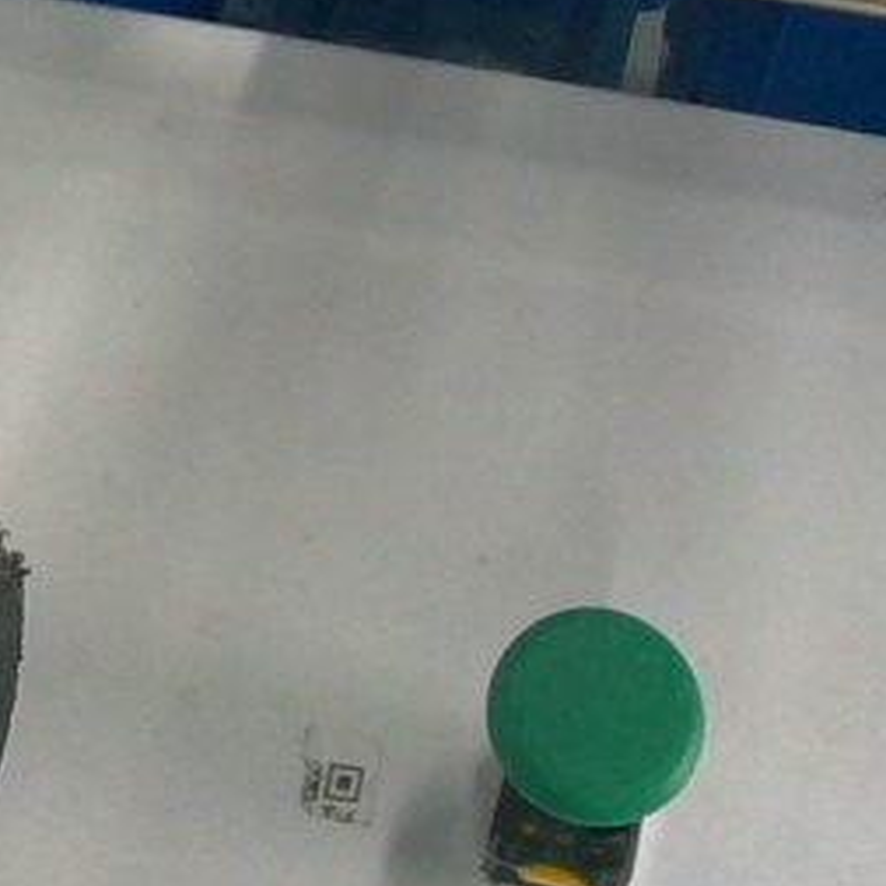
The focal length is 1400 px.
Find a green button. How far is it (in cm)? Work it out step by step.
Pixel: (597, 698)
Endpoints: (488, 717), (702, 717)
Size in the image = 702 - 488 = 214 px
Actual size ≈ 3.7 cm
Distance from the camera = focal length * actual size / size in the image = 1400 * 3.7 / 214 = 24.2 cm
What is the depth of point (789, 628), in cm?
33.2
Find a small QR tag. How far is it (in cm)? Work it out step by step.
Pixel: (341, 758)
Endpoints: (333, 822), (345, 732)
Size in the image = sqrt((345 - 333)^2 + (822 - 732)^2) = 91 px
Actual size ≈ 1.9 cm
Distance from the camera = focal length * actual size / size in the image = 1400 * 1.9 / 91 = 29.2 cm
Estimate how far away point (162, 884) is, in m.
0.292
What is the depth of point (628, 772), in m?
0.237
